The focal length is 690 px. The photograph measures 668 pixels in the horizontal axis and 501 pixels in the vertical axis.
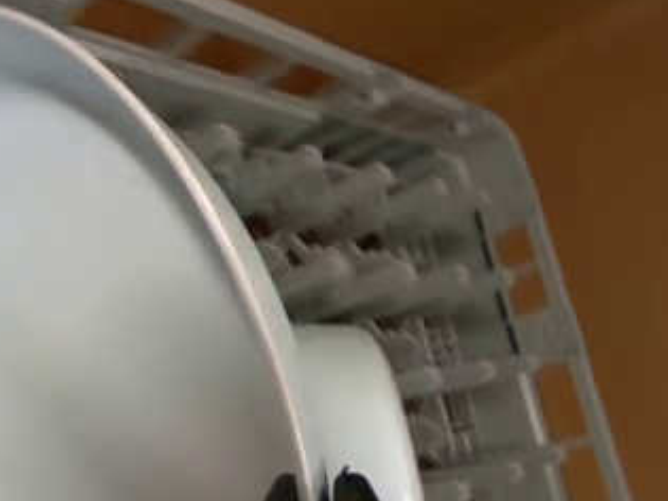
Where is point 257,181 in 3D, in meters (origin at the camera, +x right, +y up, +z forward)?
(-0.037, 0.034, 0.335)

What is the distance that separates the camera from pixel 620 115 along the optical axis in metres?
0.482

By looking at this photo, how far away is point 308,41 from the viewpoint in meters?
0.309

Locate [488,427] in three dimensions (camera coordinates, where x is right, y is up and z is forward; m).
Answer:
(0.101, -0.116, 0.453)

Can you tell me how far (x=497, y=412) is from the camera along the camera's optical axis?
45.4 centimetres

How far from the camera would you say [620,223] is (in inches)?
19.26

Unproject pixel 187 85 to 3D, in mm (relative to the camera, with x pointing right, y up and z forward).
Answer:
(-61, 69, 285)

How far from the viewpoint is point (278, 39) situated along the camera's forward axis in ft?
0.952

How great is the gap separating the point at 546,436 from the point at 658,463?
0.342ft

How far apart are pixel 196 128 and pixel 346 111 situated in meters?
0.086

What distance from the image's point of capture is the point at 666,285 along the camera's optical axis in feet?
1.559

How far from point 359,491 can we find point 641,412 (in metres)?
0.464

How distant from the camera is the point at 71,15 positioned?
242mm

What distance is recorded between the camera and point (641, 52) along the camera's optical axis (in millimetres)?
469

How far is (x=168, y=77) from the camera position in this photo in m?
0.276
